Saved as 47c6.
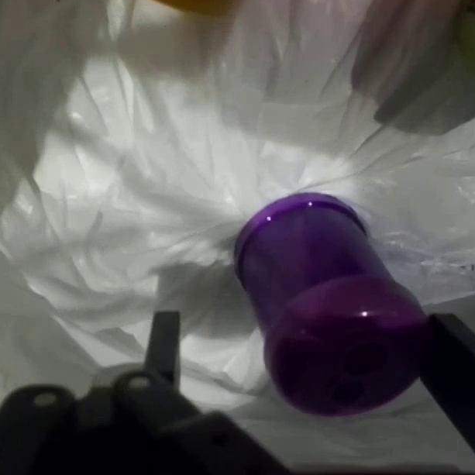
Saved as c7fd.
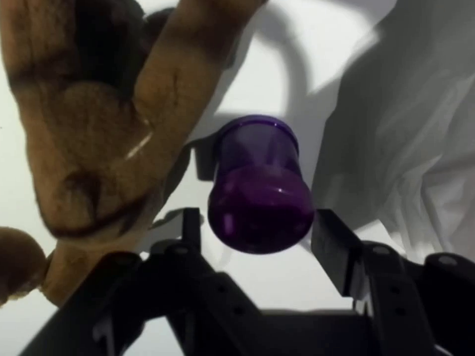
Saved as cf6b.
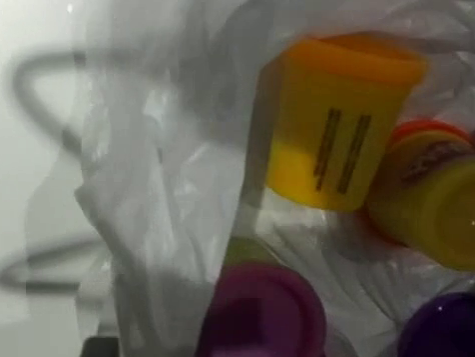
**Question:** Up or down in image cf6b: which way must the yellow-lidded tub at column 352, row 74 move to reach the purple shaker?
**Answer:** down

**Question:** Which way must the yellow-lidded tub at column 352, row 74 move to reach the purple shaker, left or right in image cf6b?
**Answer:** right

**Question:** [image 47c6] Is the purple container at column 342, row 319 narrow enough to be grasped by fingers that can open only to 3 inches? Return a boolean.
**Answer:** True

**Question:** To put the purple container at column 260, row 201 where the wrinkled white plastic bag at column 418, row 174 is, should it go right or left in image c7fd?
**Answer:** right

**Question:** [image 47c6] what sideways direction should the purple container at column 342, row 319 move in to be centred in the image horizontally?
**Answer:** left

